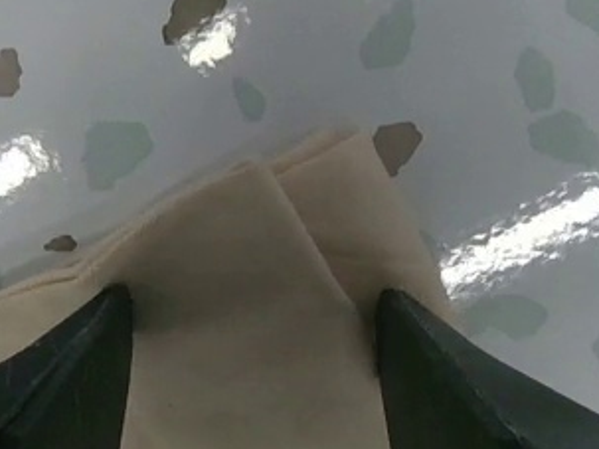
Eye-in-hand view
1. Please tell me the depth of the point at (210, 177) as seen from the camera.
14.6 cm
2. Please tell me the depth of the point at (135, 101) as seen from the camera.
14.2 cm
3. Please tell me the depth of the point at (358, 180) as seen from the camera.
14.6 cm
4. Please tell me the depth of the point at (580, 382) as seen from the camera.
16.0 cm
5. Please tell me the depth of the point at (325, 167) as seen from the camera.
14.5 cm
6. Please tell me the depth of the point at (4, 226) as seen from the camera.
14.8 cm
